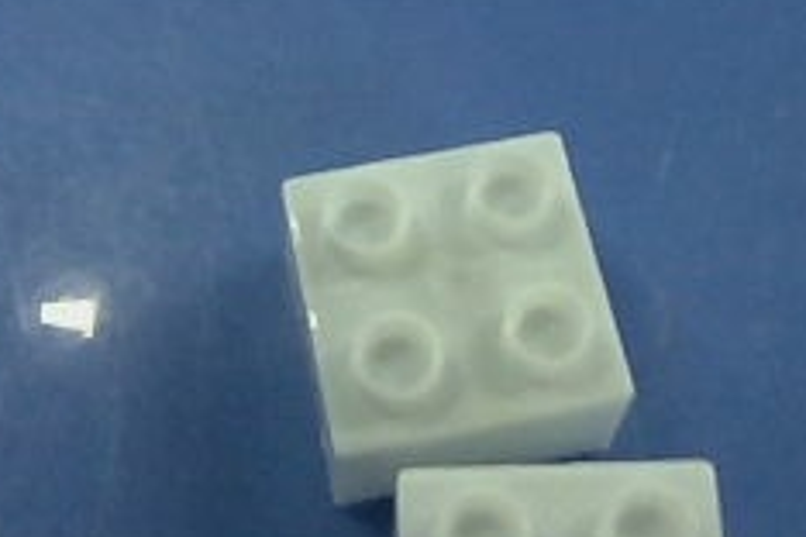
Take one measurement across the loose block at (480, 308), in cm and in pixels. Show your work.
Real size: about 3.2 cm
Opposite edges: (313, 342), (604, 284)
Apparent size = sqrt((604 - 313)^2 + (342 - 284)^2) = 297 px
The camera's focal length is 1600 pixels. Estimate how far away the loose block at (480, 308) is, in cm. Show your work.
Depth = focal length * real size / apparent size = 1600 * 3.2 / 297 = 17.2 cm
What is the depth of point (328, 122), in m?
0.204
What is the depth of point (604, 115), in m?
0.207
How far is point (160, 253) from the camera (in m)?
0.194
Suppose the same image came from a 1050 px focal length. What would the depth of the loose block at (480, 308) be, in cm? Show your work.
Depth = focal length * real size / apparent size = 1050 * 3.2 / 297 = 11.3 cm
